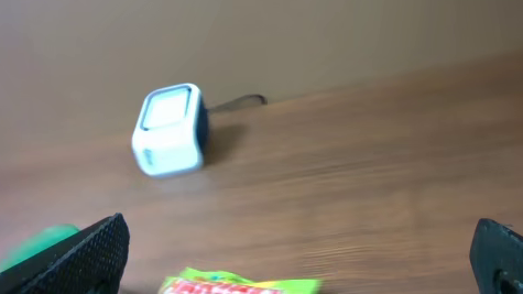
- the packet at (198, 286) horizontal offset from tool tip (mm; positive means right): -79
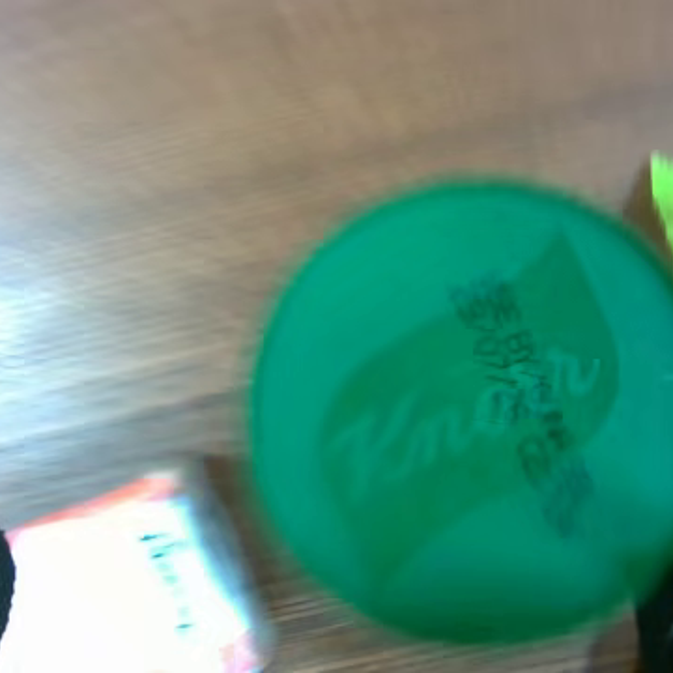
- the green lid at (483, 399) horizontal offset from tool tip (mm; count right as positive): +22
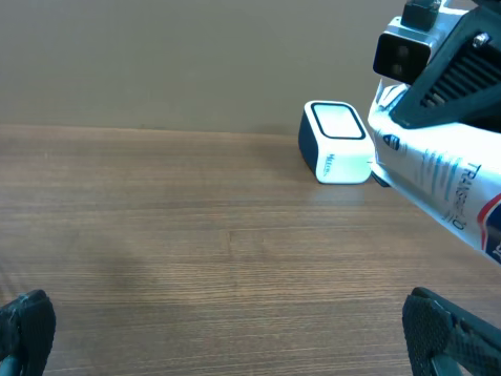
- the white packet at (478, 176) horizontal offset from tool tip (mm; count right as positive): +108
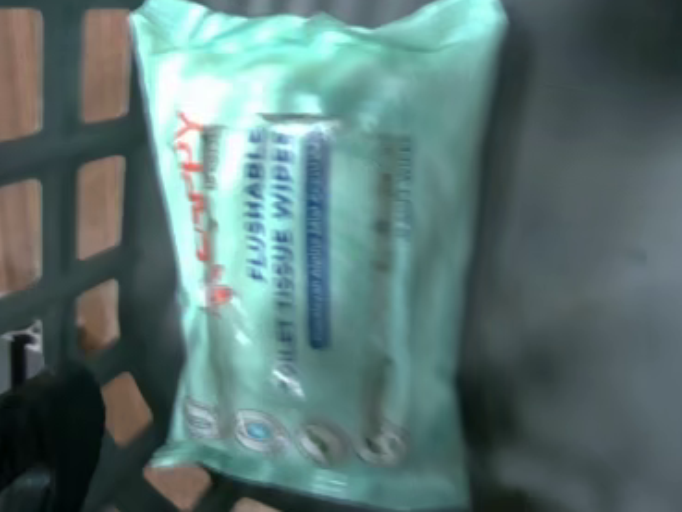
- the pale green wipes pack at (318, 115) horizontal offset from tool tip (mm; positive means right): -18
